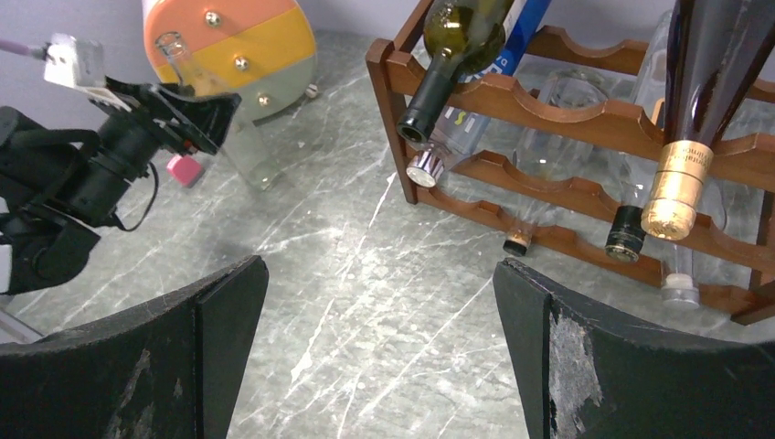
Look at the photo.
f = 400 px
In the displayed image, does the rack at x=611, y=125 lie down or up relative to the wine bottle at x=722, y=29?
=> down
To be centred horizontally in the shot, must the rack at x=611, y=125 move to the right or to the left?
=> left
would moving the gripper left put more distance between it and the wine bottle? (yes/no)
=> yes
